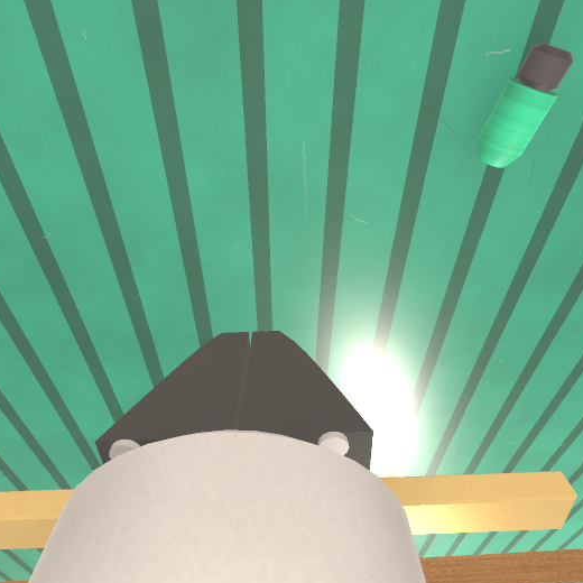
[INFO] farther target (the plug located at 523,105, the point at 379,228): point at 379,228
[INFO] the plug located at 523,105 → the point at 175,136 length (metres): 0.141
[INFO] depth reading for the point at 101,253 (metres): 0.219
[INFO] lens-to-point at 175,136 distance (metres): 0.183
[INFO] the point at 48,433 z distance from camera (metres): 0.322
